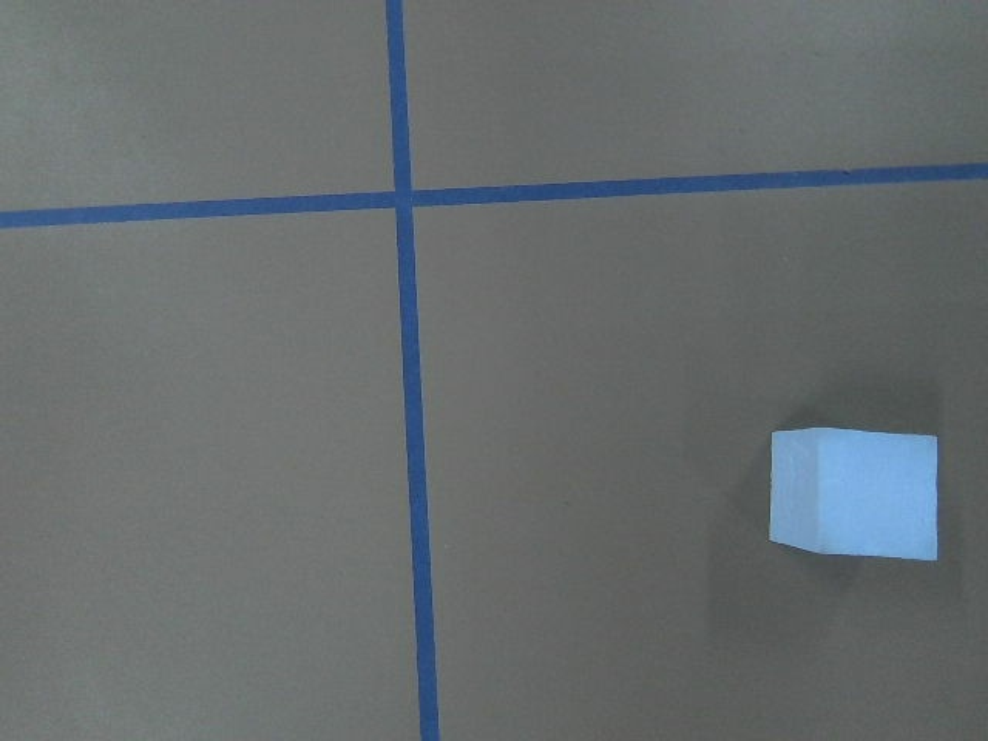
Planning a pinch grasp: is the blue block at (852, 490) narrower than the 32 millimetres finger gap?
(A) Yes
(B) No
B

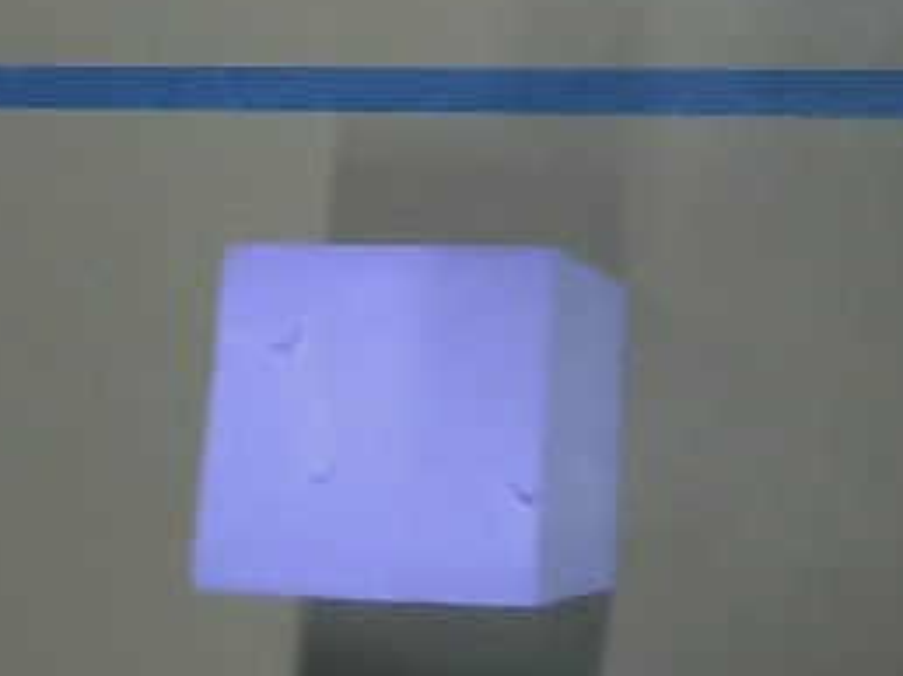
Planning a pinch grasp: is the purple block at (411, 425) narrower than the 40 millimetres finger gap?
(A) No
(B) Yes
A

